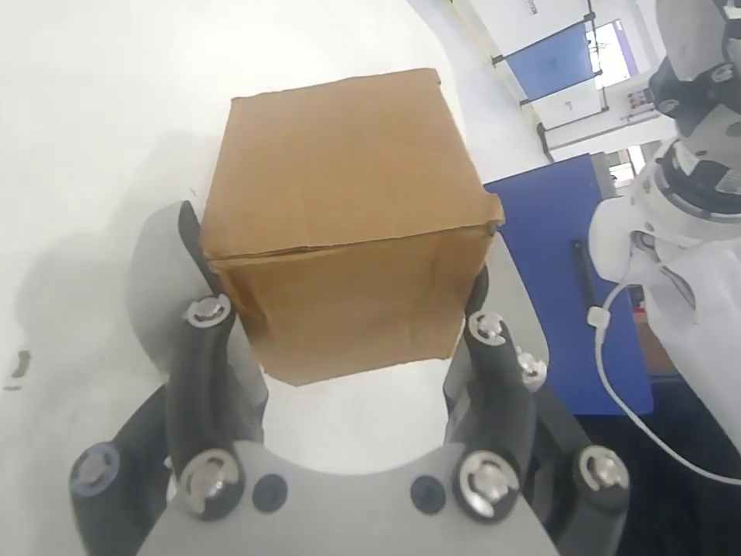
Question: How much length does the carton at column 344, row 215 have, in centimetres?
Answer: Probably 10.8 centimetres.

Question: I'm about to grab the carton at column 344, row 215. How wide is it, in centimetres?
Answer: Somewhere near 7.5 centimetres.

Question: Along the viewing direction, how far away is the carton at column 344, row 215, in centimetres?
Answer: It's 9.7 centimetres away.

